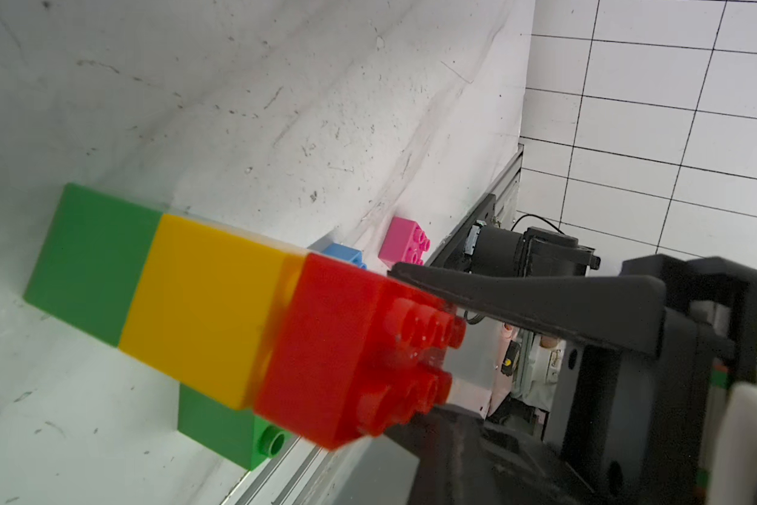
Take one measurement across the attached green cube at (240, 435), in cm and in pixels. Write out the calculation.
Real size ≈ 4.4 cm
Endpoints: (178, 401), (275, 455)
Size in pixels = √((275 − 178)² + (455 − 401)²) = 111 px
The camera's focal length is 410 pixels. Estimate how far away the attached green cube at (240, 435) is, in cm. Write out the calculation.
Depth = focal length × real size / size in pixels = 410 × 4.4 / 111 = 16.3 cm
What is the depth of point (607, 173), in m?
0.664
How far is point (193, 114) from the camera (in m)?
0.142
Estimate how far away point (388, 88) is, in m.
0.265
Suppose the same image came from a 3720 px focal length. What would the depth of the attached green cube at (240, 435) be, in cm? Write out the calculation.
Depth = focal length × real size / size in pixels = 3720 × 4.4 / 111 = 147.5 cm
